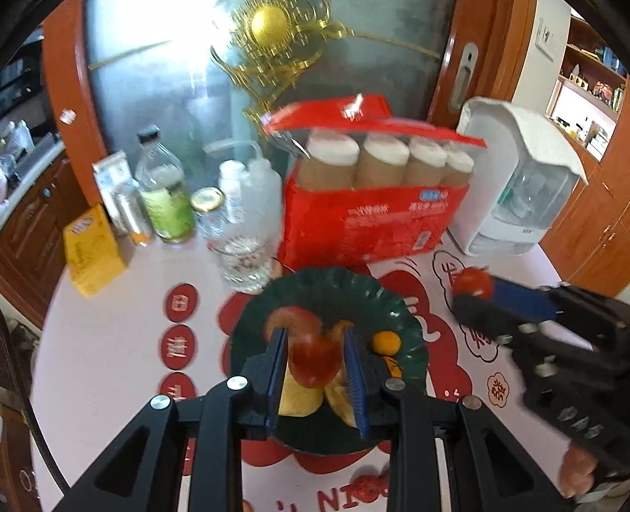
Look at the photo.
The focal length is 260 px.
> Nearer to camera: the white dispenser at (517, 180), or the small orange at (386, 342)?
the small orange
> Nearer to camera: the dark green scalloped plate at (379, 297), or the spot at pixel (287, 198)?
the spot at pixel (287, 198)
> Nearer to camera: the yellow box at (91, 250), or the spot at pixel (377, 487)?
the spot at pixel (377, 487)
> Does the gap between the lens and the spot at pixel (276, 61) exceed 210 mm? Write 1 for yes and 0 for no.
1
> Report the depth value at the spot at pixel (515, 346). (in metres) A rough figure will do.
0.08 m
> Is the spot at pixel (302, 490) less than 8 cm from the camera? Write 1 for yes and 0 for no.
0
